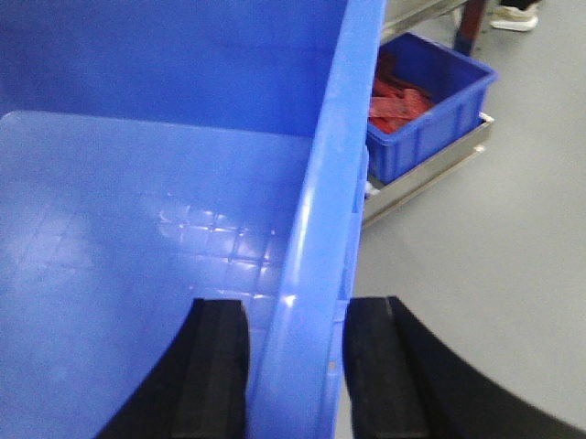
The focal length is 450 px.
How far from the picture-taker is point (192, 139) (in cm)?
35.0

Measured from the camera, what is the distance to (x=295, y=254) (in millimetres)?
105

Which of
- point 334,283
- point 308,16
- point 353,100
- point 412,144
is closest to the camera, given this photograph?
point 334,283

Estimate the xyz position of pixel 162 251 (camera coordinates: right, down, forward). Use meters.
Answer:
(-0.092, 0.034, 0.319)

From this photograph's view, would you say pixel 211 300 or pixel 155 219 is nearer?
pixel 211 300

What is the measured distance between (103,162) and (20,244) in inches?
3.27

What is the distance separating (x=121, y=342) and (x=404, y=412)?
0.805ft

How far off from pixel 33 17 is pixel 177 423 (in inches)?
15.24

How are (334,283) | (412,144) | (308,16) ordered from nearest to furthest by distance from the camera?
(334,283)
(308,16)
(412,144)

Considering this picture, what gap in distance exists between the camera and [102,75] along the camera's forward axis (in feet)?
1.102

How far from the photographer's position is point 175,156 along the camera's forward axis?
0.351 m

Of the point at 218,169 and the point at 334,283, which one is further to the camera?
the point at 218,169

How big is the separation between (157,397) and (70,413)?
0.739ft

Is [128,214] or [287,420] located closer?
[287,420]

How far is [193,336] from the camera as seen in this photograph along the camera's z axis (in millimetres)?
98

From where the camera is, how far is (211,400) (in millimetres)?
80

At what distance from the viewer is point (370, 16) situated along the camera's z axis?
0.208 m

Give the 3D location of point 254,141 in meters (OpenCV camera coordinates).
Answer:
(-0.029, -0.047, 0.340)

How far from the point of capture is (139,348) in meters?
0.280

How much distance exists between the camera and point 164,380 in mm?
85

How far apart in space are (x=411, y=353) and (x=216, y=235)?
0.246 m

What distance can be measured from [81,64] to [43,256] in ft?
0.478

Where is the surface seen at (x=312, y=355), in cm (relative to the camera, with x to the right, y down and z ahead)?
(0.4, 3.1, 9.1)
